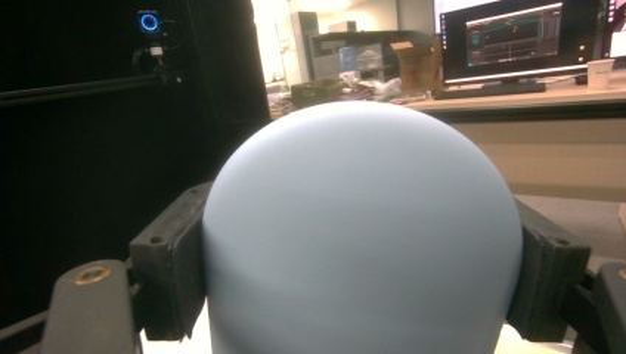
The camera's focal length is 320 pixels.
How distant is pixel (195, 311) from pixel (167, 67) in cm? 137.8
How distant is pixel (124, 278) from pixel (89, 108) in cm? 128.9
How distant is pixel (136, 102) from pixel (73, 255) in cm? 59.0
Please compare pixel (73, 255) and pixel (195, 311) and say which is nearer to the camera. pixel (195, 311)
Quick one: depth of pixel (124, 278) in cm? 6.3
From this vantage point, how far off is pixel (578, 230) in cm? 173.0
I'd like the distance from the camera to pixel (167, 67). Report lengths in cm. 125.5
